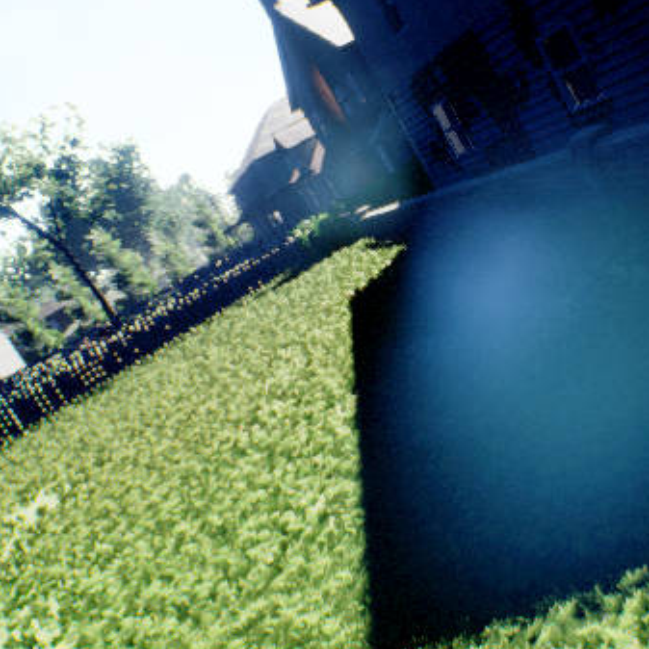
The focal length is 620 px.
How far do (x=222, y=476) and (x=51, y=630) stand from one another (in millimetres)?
1758

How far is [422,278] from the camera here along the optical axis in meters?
10.1

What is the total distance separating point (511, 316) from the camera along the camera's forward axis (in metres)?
6.02

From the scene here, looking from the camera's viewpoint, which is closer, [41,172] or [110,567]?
[110,567]

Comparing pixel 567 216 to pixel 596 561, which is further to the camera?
pixel 567 216

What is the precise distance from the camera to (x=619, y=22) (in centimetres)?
871

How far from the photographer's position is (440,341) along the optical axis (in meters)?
6.77

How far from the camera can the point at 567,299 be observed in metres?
5.80

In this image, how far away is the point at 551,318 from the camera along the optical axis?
17.9 feet

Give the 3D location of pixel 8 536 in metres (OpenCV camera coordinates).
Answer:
(-4.19, 2.76, 9.76)

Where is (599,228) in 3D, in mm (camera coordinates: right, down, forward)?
(3355, -1168, 6989)

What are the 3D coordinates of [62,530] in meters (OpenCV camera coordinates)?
(-2.99, 2.32, 8.34)

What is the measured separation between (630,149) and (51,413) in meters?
20.6

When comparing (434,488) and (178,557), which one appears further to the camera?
(178,557)

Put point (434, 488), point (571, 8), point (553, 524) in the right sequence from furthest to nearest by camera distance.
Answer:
point (571, 8) > point (434, 488) > point (553, 524)

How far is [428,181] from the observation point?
22.3m

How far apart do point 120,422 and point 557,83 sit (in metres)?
10.7

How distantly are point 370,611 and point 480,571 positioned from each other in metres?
0.65

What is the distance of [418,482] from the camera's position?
14.2 ft

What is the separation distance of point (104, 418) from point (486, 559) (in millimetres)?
12739

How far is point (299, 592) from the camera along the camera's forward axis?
13.4 feet

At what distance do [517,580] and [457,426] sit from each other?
5.64ft

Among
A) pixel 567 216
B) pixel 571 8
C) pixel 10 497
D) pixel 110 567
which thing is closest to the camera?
pixel 110 567
